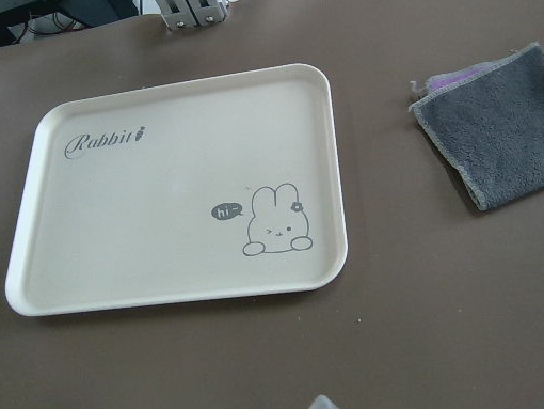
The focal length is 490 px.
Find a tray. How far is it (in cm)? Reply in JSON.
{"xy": [186, 191], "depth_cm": 45.8}
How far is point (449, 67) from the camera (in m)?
0.457
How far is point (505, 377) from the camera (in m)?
0.343
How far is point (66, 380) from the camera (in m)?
0.406
